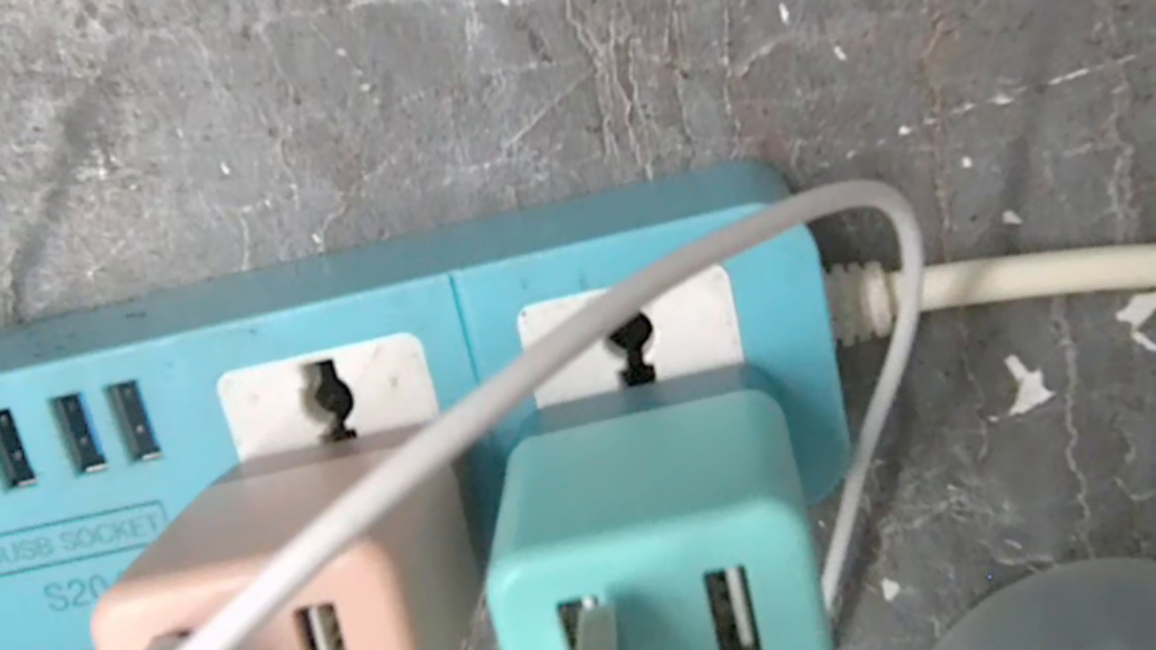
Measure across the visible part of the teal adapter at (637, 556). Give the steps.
Actual size ≈ 3.9 cm
Endpoints: (484, 584), (810, 525)
Apparent size = √((810 - 484)² + (584 - 525)²) = 331 px
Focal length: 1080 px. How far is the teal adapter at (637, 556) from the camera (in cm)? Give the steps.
Depth = focal length × actual size / apparent size = 1080 × 3.9 / 331 = 12.7 cm
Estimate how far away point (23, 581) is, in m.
0.179
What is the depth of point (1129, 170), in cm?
19.0
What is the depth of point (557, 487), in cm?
14.1
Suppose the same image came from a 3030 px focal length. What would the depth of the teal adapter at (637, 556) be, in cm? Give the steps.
Depth = focal length × actual size / apparent size = 3030 × 3.9 / 331 = 35.7 cm
